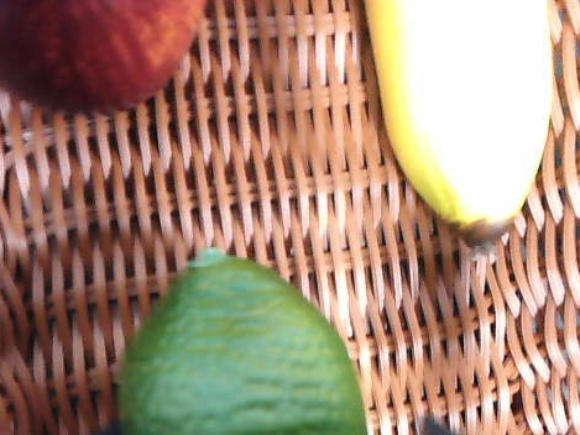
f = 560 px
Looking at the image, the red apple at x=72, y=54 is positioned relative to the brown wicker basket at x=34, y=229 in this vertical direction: up.
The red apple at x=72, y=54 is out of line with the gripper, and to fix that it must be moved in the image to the right.
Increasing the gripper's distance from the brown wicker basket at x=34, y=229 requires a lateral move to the right.
